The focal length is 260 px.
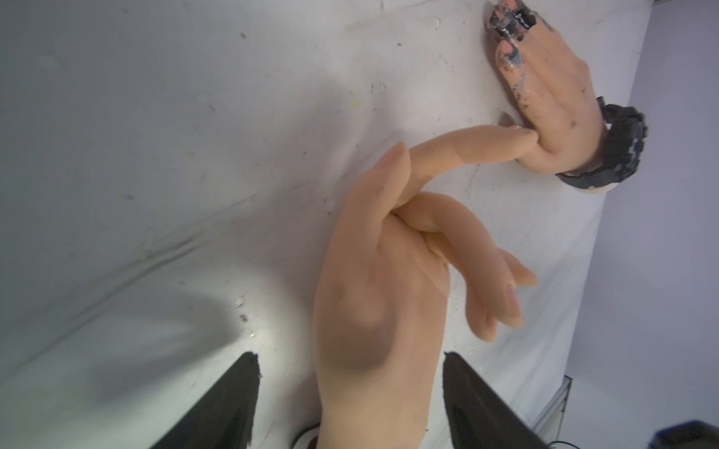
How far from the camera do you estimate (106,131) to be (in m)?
0.072

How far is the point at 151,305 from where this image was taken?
0.086 meters

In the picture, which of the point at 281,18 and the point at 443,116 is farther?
the point at 443,116

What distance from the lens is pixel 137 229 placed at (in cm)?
8.0

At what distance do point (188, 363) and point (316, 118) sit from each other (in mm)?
104

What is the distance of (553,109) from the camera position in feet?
0.618

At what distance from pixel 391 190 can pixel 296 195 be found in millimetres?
42

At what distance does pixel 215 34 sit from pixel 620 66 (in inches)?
21.74

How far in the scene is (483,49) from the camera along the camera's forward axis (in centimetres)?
17.4

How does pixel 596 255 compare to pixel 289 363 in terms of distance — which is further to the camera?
pixel 596 255

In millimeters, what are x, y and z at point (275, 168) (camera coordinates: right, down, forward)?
(-34, -21, 103)

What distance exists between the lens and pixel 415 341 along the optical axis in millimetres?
115

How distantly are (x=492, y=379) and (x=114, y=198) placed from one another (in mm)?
357

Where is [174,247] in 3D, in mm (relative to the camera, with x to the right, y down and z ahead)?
(-64, 7, 87)

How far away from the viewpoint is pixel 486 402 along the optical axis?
71 mm

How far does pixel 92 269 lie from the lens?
76mm

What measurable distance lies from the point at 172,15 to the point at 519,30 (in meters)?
0.193

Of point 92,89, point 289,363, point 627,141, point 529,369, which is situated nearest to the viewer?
point 92,89

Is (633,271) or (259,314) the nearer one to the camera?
(259,314)

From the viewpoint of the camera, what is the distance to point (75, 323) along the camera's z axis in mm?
76

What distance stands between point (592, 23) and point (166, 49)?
408mm

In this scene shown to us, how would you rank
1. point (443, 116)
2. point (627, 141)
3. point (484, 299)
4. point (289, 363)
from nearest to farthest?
point (484, 299), point (289, 363), point (443, 116), point (627, 141)

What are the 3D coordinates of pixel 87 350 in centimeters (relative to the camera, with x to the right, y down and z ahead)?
(-8.5, 3.7, 7.8)
